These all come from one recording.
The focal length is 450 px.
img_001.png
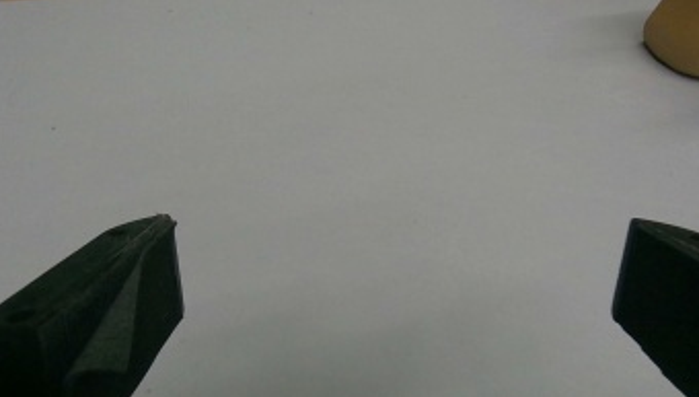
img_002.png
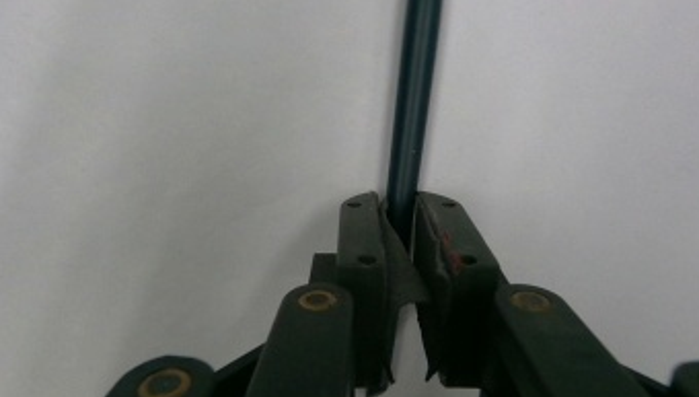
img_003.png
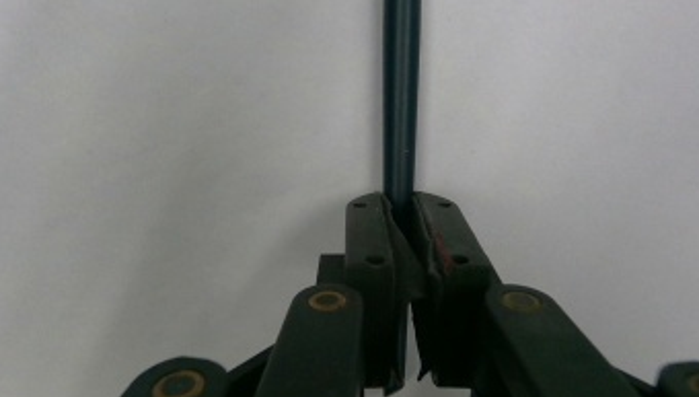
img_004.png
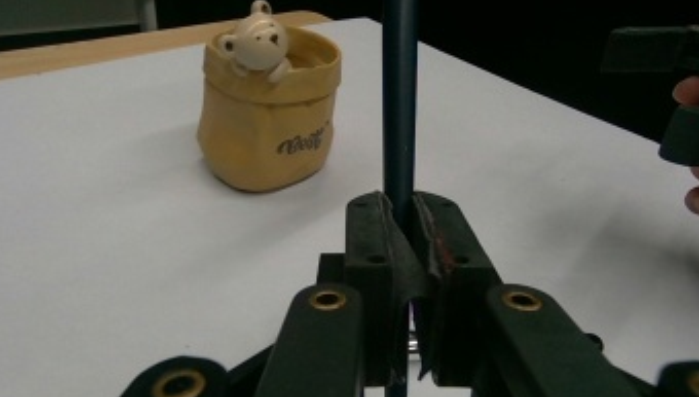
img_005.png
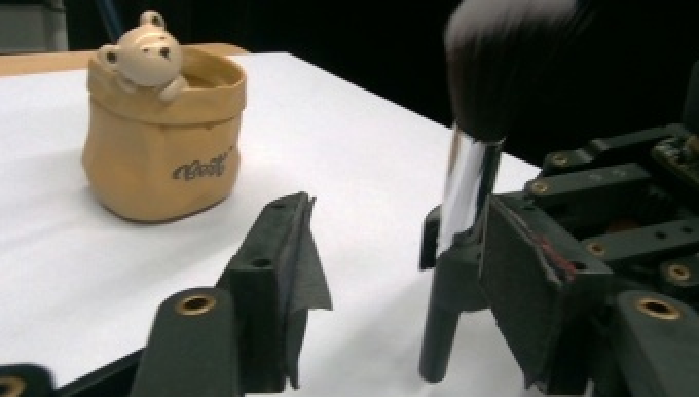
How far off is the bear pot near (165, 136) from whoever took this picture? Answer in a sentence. Its depth is about 8.7 in.
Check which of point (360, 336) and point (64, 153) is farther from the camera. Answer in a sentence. Point (64, 153) is farther.
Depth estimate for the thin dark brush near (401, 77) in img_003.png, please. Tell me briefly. Roughly 3.9 in from the viewpoint.
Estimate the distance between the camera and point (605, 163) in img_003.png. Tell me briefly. About 4.2 in from the camera.
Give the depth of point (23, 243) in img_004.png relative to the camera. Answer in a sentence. Point (23, 243) in img_004.png sits about 8.5 in away.
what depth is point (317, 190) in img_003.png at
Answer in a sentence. I'd say 4.2 in.
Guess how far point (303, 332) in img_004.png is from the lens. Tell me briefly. Close to 2.4 in.
